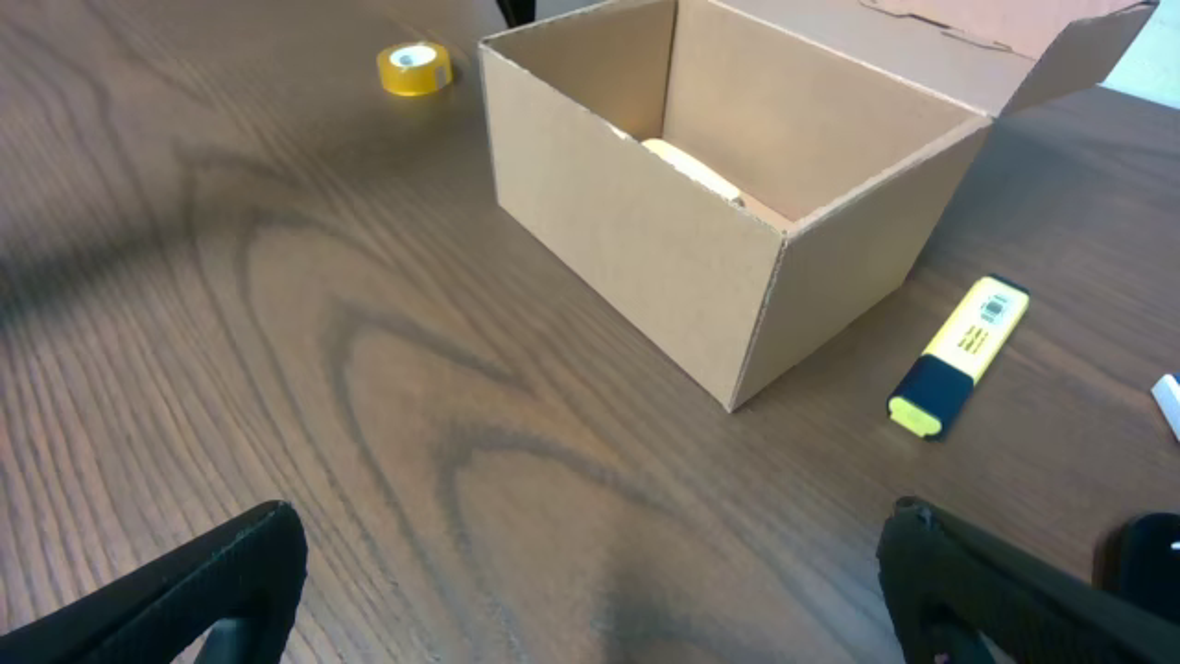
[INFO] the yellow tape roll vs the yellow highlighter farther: yellow tape roll
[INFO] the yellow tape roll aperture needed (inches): 2
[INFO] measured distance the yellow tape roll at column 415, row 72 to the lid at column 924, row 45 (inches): 13
